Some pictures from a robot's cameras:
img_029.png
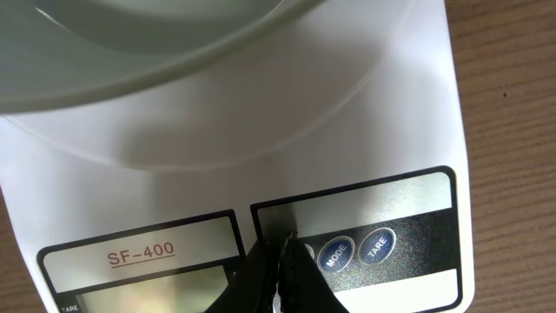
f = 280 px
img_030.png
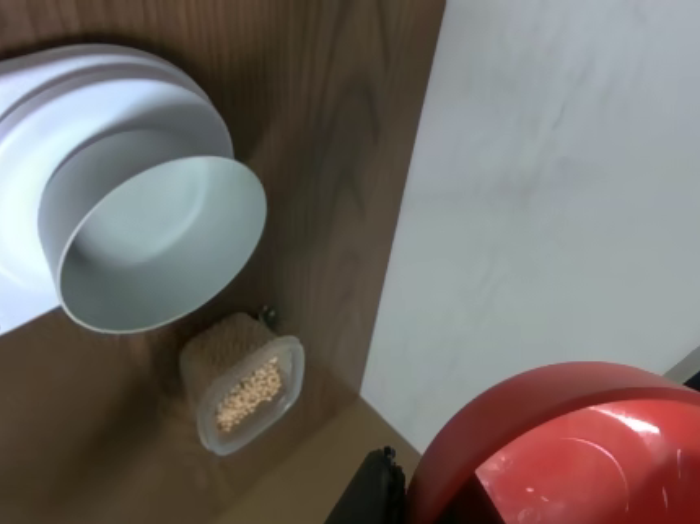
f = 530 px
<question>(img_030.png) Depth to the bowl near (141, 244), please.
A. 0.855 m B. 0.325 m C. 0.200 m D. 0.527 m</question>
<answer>B. 0.325 m</answer>
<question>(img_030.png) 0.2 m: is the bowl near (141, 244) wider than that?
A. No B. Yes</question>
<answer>A. No</answer>
